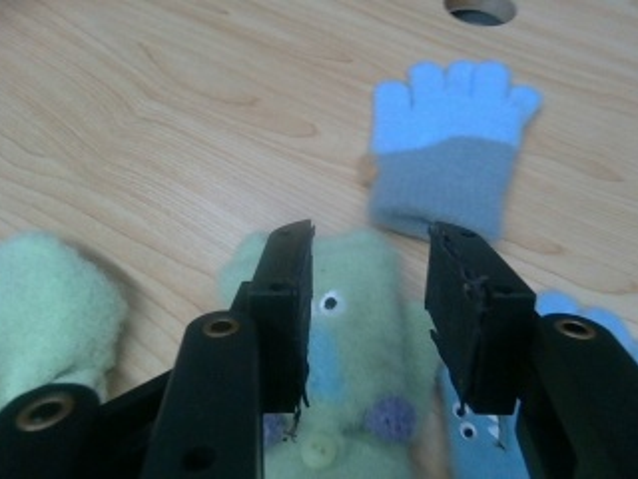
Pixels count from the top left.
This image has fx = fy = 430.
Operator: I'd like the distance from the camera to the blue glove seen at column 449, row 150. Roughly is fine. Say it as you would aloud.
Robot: Twenty-one centimetres.
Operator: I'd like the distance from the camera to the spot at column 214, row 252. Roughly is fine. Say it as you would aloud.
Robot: Twenty centimetres.
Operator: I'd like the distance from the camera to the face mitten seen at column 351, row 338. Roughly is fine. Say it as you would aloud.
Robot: Fifteen centimetres.
